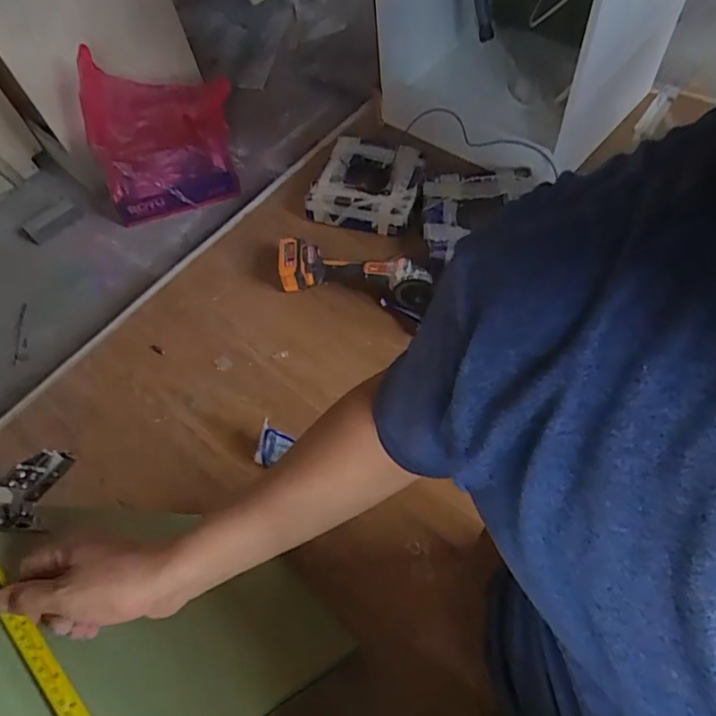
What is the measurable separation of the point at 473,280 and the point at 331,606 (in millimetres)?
794

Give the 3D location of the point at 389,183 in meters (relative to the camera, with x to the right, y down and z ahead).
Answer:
(0.081, -0.446, 1.346)

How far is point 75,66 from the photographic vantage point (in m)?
1.195

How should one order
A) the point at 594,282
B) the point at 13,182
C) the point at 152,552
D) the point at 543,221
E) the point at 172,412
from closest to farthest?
the point at 594,282 → the point at 543,221 → the point at 152,552 → the point at 172,412 → the point at 13,182

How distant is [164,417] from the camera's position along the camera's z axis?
3.510ft

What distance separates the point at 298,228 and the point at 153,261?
0.483 m

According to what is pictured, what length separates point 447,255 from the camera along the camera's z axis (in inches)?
47.81

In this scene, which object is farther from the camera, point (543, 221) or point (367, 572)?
point (367, 572)

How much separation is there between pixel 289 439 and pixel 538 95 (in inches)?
41.67

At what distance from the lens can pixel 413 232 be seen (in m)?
1.319

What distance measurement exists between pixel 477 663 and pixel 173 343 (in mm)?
908

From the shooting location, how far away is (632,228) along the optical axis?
0.568 feet

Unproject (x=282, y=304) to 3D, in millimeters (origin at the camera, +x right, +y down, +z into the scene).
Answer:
(-178, -126, 1247)

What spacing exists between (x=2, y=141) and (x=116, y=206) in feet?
1.222

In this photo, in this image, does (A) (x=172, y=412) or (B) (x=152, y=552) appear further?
(A) (x=172, y=412)

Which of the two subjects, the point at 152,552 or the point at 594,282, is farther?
the point at 152,552

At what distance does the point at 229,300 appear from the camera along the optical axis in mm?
1254

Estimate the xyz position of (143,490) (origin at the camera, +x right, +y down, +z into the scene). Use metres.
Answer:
(-0.419, 0.258, 1.027)

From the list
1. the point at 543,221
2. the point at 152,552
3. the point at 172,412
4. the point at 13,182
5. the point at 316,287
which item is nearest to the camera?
the point at 543,221

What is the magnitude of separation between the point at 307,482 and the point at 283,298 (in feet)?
2.869

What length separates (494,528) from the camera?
0.859 feet

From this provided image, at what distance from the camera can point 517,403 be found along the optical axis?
20.1cm

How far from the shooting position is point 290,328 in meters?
1.220
